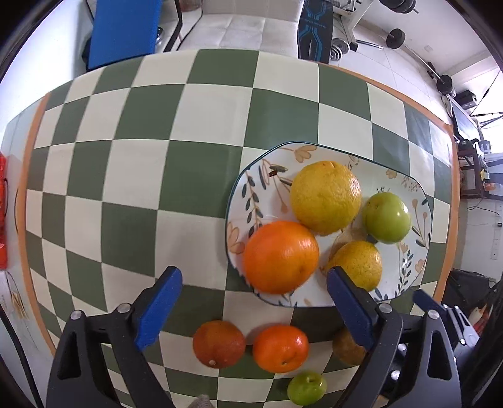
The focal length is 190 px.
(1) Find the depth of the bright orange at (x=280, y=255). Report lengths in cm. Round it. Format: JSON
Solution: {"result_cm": 13}
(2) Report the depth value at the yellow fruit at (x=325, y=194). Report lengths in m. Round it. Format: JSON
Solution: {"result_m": 0.13}
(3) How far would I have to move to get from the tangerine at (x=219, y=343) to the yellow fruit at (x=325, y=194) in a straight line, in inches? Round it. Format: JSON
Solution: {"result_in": 6}
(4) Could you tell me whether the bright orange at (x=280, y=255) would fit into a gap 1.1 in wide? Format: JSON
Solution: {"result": false}
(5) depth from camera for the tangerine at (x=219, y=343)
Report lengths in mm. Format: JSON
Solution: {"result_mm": 147}
